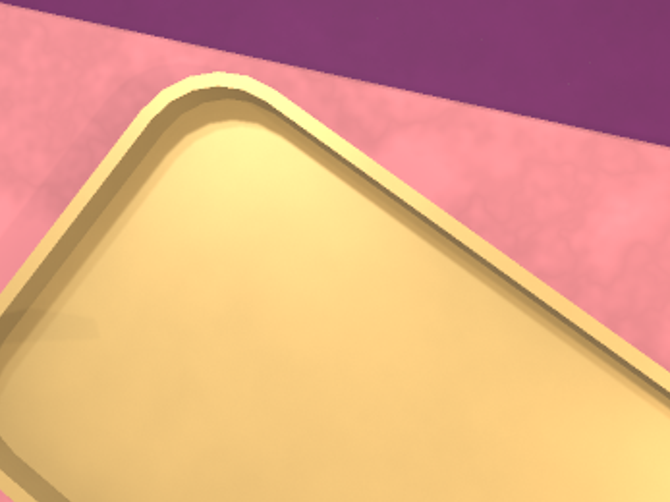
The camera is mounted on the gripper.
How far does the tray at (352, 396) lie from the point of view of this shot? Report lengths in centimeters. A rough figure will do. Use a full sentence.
The tray at (352, 396) has a depth from the camera of 29 cm.
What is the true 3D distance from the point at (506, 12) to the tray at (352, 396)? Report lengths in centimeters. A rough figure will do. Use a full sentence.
The estimated distance from the tray at (352, 396) to the point at (506, 12) is 90 cm.
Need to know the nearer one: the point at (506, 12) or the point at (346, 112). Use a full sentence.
In this photo, of the point at (506, 12) and the point at (346, 112), the one closer to the camera is the point at (346, 112).
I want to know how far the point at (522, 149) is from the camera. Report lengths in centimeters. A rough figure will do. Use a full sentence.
By my estimate, the point at (522, 149) is 29 cm from the camera.
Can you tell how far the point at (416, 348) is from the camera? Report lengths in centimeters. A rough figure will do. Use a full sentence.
The camera's distance to the point at (416, 348) comes out to 29 cm.
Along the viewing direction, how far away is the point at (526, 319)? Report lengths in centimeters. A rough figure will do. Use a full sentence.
The estimated depth of the point at (526, 319) from the camera is 28 cm.
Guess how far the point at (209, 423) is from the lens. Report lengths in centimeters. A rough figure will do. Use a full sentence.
In camera coordinates, the point at (209, 423) has a depth of 29 cm.
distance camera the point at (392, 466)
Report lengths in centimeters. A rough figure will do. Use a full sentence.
The point at (392, 466) is at a depth of 28 cm.
